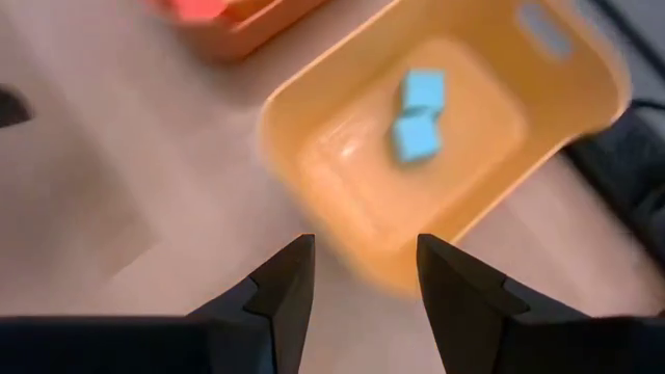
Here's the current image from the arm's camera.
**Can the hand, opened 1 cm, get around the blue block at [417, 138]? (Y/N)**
N

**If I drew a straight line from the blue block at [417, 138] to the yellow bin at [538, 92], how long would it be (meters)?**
Roughly 0.100 m

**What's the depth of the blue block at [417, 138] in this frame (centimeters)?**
Roughly 24.1 cm

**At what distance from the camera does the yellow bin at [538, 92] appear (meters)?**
Roughly 0.249 m

